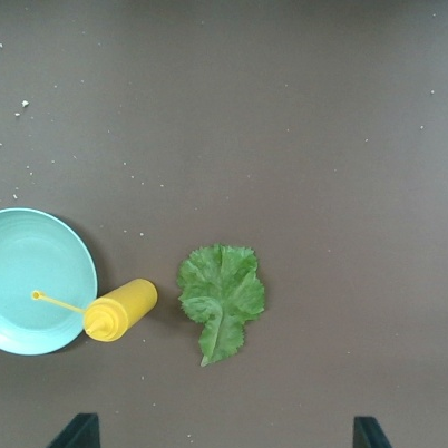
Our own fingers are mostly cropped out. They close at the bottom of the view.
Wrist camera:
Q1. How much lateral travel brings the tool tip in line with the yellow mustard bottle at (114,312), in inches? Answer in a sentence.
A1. The left/right gap between the gripper fingers and the yellow mustard bottle at (114,312) measures 5.4 inches to the left.

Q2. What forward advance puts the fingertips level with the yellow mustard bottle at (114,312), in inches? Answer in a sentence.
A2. The gripper's remaining advance to be level with the yellow mustard bottle at (114,312) is 11.4 inches.

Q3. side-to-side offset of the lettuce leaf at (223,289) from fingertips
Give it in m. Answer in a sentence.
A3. Taken left-right from the claw, the lettuce leaf at (223,289) is located 0.033 metres to the left.

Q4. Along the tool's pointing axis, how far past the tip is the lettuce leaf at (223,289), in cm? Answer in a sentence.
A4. The along-axis distance from the fingertips to the lettuce leaf at (223,289) works out to 41.6 centimetres.

